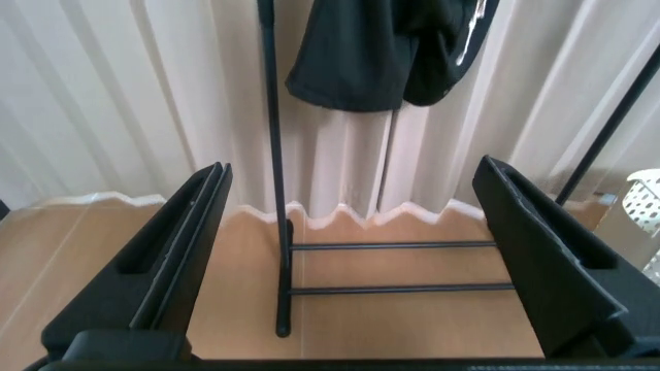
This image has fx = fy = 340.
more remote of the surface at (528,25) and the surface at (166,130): the surface at (166,130)
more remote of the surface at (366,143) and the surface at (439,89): the surface at (366,143)
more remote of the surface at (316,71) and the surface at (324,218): the surface at (324,218)
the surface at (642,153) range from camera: 116.8 centimetres
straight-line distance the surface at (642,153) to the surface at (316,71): 131.9 centimetres
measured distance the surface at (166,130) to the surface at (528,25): 108.9 centimetres
